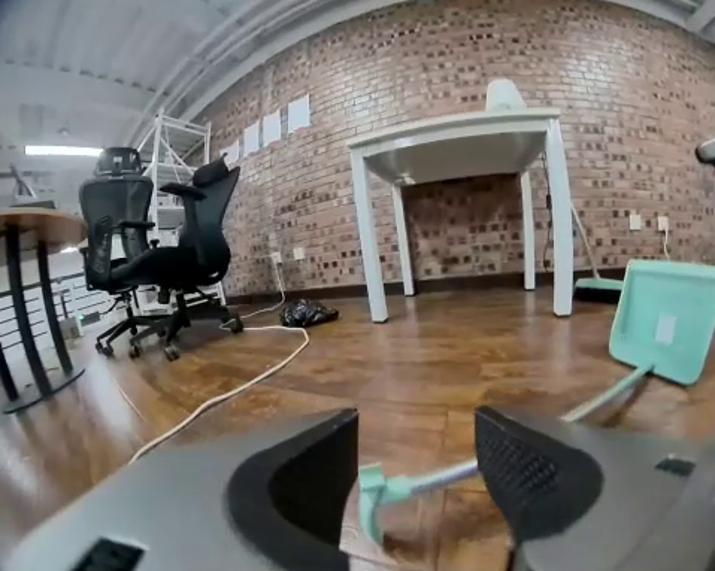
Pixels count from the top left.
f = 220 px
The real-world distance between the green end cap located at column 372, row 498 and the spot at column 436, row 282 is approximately 1312 millimetres.
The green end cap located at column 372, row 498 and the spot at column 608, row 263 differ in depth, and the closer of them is the green end cap located at column 372, row 498.
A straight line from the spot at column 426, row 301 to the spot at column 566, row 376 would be 839 millimetres long.
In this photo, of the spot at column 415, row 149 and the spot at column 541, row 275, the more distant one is the spot at column 541, row 275.
